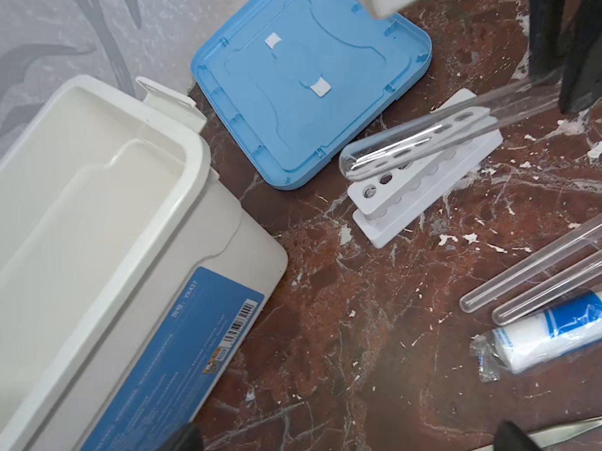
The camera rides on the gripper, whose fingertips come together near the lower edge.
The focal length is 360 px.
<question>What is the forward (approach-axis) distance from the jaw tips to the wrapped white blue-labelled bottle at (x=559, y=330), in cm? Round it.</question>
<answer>13 cm</answer>
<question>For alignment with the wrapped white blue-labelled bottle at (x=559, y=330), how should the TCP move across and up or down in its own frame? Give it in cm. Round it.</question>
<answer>right: 15 cm, down: 8 cm</answer>
